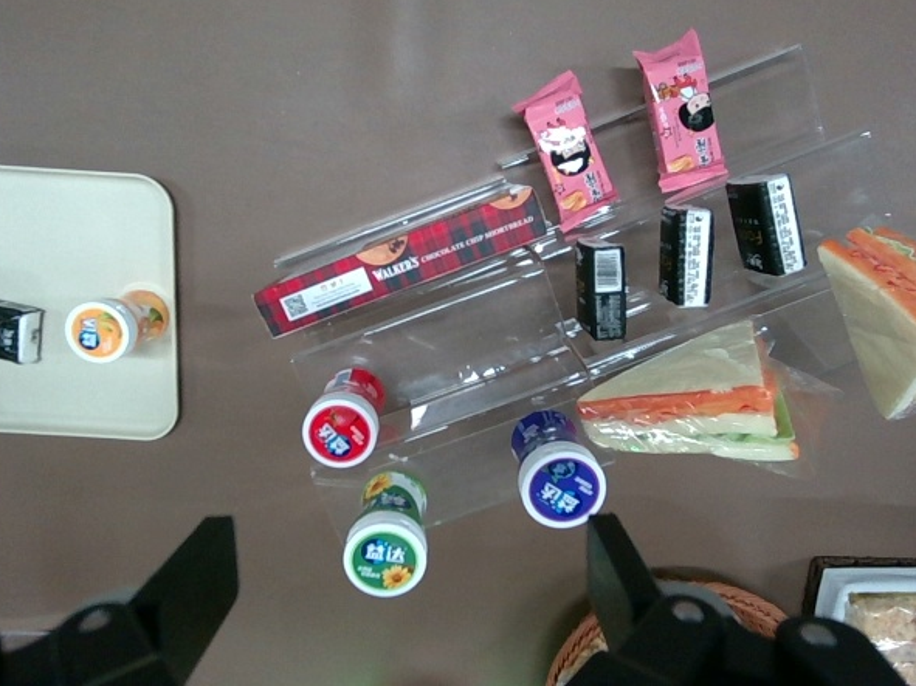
1. Lateral offset direction of the longer wedge @ (698, 403) relative to the TCP: left or right?
Right, no doubt.
2. how far left-right is the sandwich @ (891, 315) relative to the hand
I'd say 11.3 inches to the right.
3. Please estimate how far the longer wedge @ (698, 403) lies ahead of the gripper tips along its pointing axis.
Looks like 8.8 inches.
4. how far do I still have to push forward to be even with the sandwich @ (891, 315)
9.0 inches.
